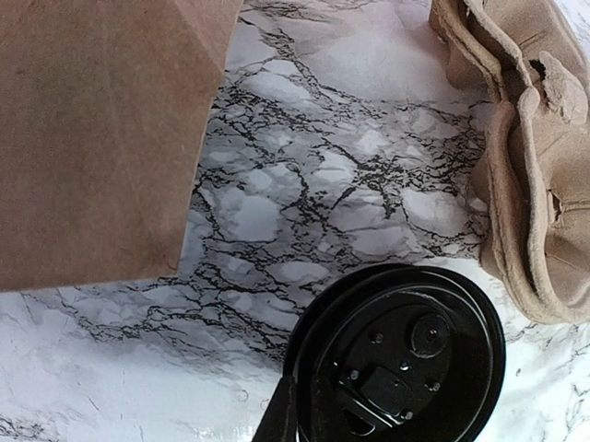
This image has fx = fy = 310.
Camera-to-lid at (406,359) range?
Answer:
~112 mm
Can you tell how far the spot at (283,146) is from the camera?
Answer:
~144 mm
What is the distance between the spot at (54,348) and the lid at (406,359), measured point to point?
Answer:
~172 mm
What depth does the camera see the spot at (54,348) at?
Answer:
~120 mm
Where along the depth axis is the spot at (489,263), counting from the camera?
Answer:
~141 mm
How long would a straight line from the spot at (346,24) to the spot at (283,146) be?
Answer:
~91 mm
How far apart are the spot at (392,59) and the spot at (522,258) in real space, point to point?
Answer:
~129 mm
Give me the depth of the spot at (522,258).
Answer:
~96 mm
